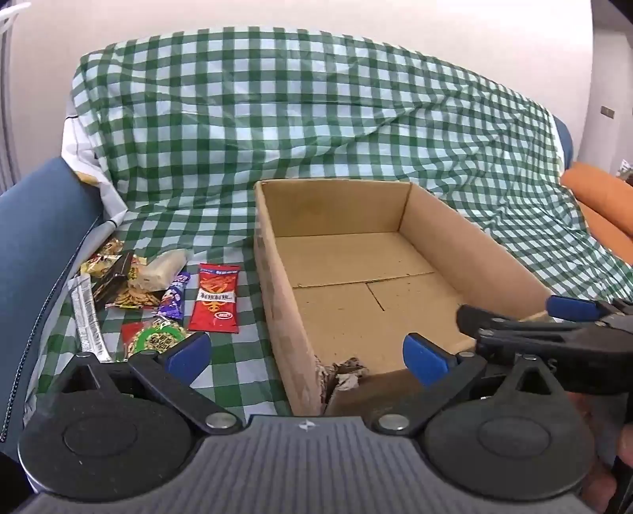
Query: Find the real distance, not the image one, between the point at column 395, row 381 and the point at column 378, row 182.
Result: 37 cm
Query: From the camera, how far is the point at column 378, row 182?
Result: 48 cm
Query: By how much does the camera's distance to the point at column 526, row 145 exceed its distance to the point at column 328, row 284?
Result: 43 cm
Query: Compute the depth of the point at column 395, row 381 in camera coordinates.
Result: 18 cm
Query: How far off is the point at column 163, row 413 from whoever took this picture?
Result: 6 cm
